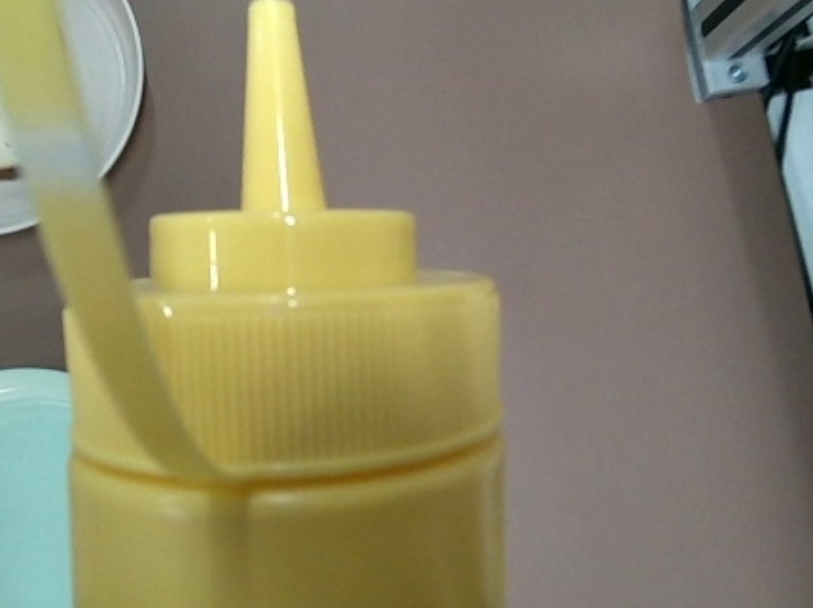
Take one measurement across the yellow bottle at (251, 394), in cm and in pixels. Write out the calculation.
True span ≈ 5.0 cm
Edges: (74, 399), (496, 388)
Span in the image = √((496 - 74)² + (399 - 388)²) = 422 px
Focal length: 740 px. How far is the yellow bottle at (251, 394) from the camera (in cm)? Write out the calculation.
Depth = focal length × true span / span in the image = 740 × 5.0 / 422 = 8.8 cm
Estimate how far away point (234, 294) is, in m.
0.080
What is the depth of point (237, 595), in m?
0.081
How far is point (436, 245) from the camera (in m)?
0.464
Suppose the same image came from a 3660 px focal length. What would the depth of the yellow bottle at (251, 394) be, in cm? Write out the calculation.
Depth = focal length × true span / span in the image = 3660 × 5.0 / 422 = 43.4 cm
